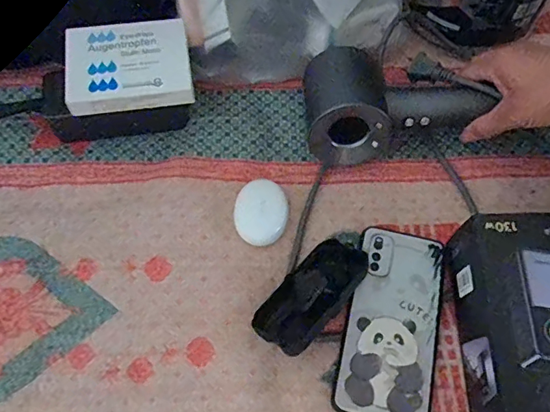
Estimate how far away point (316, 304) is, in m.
0.387
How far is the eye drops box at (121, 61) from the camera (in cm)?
43.8
